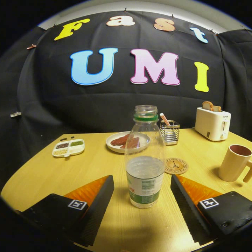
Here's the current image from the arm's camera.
the divided snack tray at (68, 147) ↔ the white toaster at (213, 123) distance ... 26.4 inches.
the divided snack tray at (68, 147) depth ... 17.1 inches.
range the round cork coaster at (176, 165) to the beige cup at (236, 163) ... 6.9 inches.
camera range to the beige cup at (236, 163) ... 6.2 inches.
pixel (218, 85) range from camera ... 30.2 inches.
